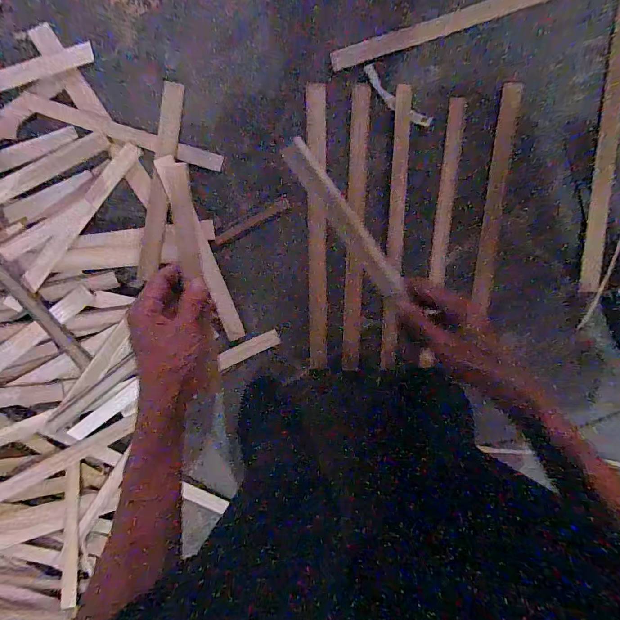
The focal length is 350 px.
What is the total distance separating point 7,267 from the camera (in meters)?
0.390

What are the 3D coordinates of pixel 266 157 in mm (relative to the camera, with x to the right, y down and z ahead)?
(-53, -184, 423)

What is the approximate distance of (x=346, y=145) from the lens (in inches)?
16.33

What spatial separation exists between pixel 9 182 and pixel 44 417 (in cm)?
28.0

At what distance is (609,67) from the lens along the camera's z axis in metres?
0.387

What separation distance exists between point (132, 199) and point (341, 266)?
0.261 metres

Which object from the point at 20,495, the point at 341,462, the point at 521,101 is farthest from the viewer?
the point at 20,495

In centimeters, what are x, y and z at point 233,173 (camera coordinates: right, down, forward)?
(-9.2, -16.5, 42.6)

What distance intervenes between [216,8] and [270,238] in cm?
25.5

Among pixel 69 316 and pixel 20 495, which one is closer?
pixel 69 316

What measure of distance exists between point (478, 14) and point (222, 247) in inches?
15.20

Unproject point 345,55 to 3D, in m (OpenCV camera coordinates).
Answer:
(0.040, -0.284, 0.392)

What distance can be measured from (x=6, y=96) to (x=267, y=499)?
20.52 inches

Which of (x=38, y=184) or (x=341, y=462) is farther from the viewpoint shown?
(x=38, y=184)

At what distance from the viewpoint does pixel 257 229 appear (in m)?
0.435

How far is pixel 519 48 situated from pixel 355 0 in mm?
188

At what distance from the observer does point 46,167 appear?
40.6cm

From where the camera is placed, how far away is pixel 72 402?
0.441m

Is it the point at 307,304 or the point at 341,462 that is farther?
the point at 307,304

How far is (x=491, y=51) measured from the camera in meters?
0.394

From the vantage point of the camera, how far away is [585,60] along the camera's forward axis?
0.389 meters

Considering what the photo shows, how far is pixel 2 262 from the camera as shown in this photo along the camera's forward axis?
1.272ft

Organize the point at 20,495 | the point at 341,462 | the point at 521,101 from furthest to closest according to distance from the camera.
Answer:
the point at 20,495
the point at 521,101
the point at 341,462
